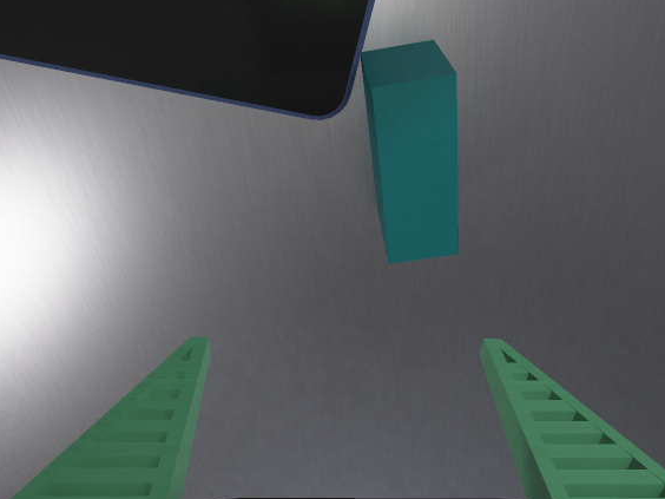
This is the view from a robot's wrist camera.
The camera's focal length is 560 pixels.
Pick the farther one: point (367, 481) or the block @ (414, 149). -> Point (367, 481)
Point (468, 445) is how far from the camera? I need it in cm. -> Approximately 28.0 centimetres
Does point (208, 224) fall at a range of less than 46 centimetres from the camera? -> Yep
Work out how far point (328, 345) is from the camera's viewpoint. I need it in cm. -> Approximately 23.4 centimetres
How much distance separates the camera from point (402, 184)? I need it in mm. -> Approximately 157 millimetres
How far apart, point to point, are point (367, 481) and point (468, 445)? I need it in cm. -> Approximately 5.8 centimetres
